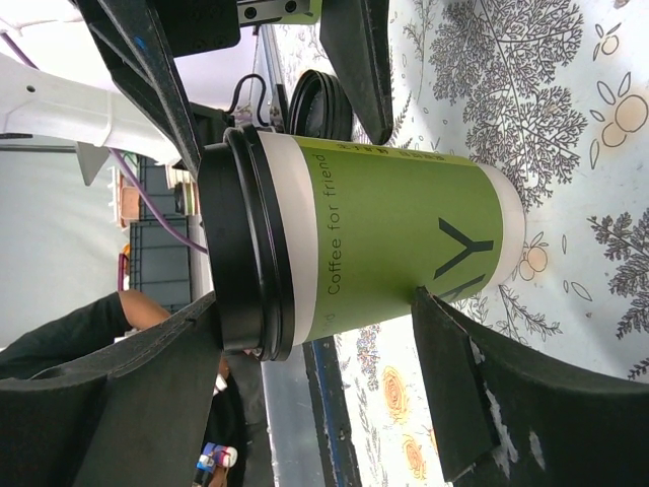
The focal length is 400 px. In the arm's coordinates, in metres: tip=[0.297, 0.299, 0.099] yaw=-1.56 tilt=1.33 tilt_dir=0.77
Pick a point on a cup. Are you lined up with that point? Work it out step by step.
Cup: at (326, 230)
Going straight down, the gripper lands at: (479, 287)
Error right in the picture ~ 0.023 m (as if seen from straight overhead; perspective puts the point's pixel left of the landing spot)
Error up in the picture ~ 0.027 m
Picture right, in the arm's axes = (cos(yaw), sin(yaw)) = (cos(-1.56), sin(-1.56)) = (0.011, -1.000)
Picture up, in the arm's axes = (-sin(yaw), cos(yaw)) = (1.000, 0.011)
Move = error right * picture right + error up * picture up = 0.023 * (0.011, -1.000) + 0.027 * (1.000, 0.011) = (0.027, -0.023) m
Goal = tip + move = (0.297, 0.299) + (0.027, -0.023) = (0.324, 0.276) m
Distance to move = sqrt(0.027**2 + (-0.023)**2) = 0.035 m
Lined up (within 0.02 m)? 0.035 >= 0.02, so no
